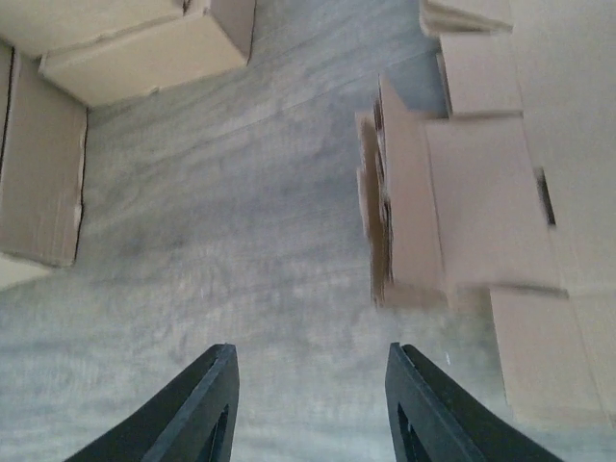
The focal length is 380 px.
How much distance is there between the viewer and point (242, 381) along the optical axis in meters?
0.230

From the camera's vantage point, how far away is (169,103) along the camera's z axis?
0.320 metres

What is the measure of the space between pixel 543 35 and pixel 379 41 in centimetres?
9.7

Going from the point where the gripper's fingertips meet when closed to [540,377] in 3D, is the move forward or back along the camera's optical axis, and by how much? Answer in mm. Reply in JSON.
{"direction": "forward", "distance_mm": 53}

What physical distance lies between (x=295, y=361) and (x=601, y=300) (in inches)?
5.99

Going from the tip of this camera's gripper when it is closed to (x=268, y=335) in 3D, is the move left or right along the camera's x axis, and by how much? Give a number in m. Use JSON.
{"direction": "left", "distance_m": 0.025}

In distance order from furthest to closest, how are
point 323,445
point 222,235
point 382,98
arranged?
1. point 222,235
2. point 323,445
3. point 382,98

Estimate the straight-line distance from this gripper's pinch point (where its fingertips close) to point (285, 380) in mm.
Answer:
135

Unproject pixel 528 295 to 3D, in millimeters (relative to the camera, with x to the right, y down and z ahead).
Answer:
(98, 28, 163)

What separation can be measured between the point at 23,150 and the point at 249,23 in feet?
0.689

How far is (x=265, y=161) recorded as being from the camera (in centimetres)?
26.3

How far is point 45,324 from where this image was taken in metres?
0.316

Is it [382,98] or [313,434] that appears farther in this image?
[313,434]

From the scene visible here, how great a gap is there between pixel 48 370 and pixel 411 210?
12.43 inches

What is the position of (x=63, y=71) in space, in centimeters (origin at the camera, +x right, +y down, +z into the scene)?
(-20.7, -13.6, 31.7)

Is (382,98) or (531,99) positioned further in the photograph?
(531,99)

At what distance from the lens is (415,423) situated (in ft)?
0.253

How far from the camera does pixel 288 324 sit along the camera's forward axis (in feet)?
0.744

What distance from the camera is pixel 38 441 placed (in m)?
0.287

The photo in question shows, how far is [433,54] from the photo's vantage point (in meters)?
0.231

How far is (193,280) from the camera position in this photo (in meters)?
0.263

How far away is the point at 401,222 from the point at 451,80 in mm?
100

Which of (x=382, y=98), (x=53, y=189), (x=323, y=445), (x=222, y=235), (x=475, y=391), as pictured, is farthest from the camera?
(x=53, y=189)

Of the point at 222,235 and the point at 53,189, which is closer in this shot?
the point at 222,235

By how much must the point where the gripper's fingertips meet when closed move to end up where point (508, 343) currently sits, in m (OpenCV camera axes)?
(0.081, 0.012, 0.057)

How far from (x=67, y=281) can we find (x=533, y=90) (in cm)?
36.2

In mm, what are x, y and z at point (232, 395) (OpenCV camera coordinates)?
(-18, 41, 92)
